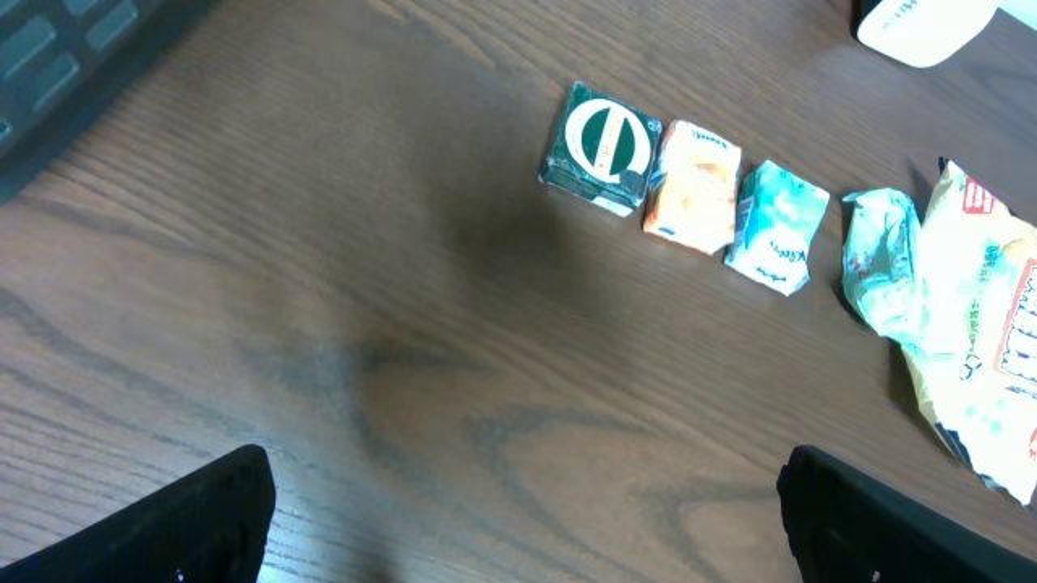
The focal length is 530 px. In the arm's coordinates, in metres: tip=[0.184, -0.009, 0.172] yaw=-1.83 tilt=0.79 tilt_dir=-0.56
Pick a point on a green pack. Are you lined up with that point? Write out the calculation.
Green pack: pixel (606, 138)
Where the gripper would land, going straight down: (412, 456)
Error right in the image ≈ 0.098 m
Error up in the image ≈ 0.183 m
Image right, in the arm's axes = (cos(yaw), sin(yaw)) = (cos(-1.83), sin(-1.83)) = (-0.256, -0.967)
Image up, in the arm's axes = (-sin(yaw), cos(yaw)) = (0.967, -0.256)
Move = error right × image right + error up × image up = 0.098 × (-0.256, -0.967) + 0.183 × (0.967, -0.256) = (0.152, -0.142) m
Target = tip + move = (0.184, -0.009) + (0.152, -0.142) = (0.336, -0.151) m
Length of the move = √(0.152² + (-0.142)²) = 0.208 m
Lined up (within 0.02 m)? 0.208 ≥ 0.02, so no
